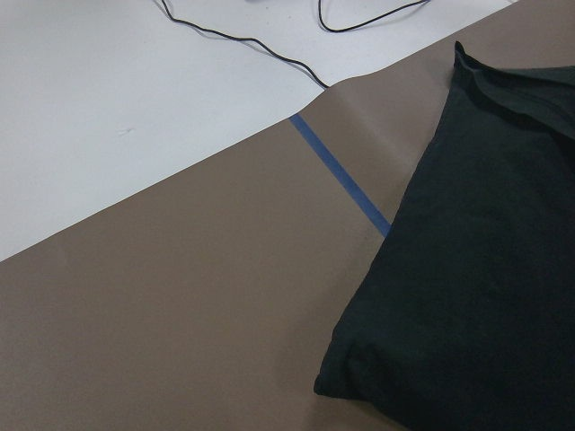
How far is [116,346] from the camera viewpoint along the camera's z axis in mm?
306

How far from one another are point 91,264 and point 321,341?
0.197 m

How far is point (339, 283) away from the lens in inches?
12.14

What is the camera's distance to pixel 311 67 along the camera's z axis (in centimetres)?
57.9

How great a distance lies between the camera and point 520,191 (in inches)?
12.69

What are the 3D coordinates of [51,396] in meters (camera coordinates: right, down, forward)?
(-0.167, 0.126, 0.293)

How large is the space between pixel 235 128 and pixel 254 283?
0.911ft

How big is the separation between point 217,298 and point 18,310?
0.162m

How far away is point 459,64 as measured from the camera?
40.1 centimetres

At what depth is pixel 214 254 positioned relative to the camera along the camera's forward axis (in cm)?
33.3

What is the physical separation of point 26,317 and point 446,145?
0.367 metres

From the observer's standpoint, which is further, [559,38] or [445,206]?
[559,38]

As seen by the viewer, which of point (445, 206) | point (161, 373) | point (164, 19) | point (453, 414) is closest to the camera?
point (453, 414)

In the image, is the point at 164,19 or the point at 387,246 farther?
the point at 164,19

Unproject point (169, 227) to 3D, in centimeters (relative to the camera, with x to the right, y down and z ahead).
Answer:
(-9.9, 0.8, 35.0)

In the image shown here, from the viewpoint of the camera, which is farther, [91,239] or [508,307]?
[91,239]

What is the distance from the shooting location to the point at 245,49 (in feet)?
2.018

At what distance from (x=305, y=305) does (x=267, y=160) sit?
0.138m

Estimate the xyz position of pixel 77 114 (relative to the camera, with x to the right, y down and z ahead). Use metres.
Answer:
(-0.294, -0.145, 0.585)

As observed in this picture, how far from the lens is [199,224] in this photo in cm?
34.9

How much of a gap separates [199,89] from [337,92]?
25.8 centimetres

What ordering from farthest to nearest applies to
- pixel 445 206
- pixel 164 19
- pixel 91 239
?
pixel 164 19 > pixel 91 239 > pixel 445 206

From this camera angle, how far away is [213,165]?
37.6 cm
